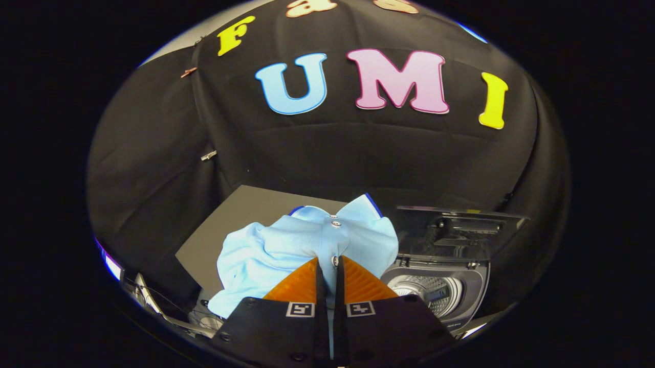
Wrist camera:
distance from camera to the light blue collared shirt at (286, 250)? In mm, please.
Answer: 148 mm
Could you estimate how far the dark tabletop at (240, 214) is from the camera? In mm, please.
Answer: 381 mm
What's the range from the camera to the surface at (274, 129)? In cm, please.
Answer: 77.7 cm
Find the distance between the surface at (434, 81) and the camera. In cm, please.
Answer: 39.9 cm
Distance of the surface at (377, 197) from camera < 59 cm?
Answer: no
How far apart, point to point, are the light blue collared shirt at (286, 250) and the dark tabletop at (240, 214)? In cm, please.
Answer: 30.0 cm
